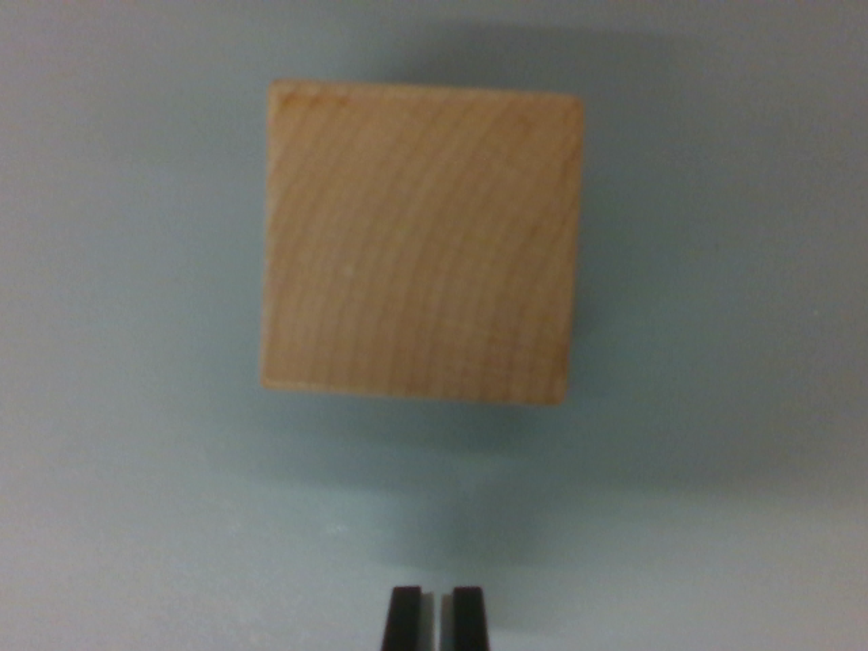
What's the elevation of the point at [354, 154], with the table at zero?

approximately 4.2 cm

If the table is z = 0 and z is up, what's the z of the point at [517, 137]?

approximately 4.2 cm

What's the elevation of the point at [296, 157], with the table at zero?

approximately 4.1 cm

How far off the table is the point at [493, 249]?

approximately 4.2 cm

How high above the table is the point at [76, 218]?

approximately 0.0 cm

